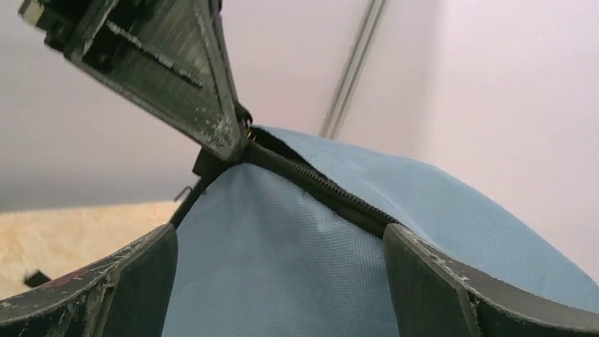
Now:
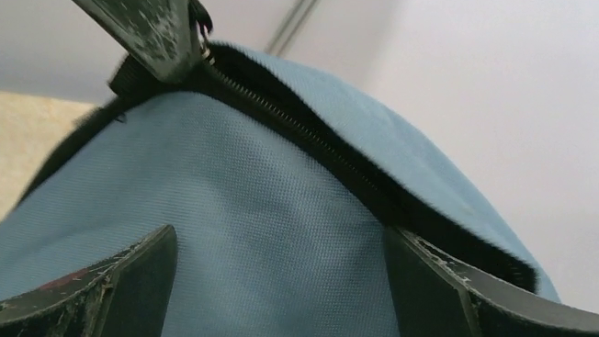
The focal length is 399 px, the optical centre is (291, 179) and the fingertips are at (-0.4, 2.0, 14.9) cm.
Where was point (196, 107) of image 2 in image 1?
[248, 175]
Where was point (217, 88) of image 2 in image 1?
[259, 158]
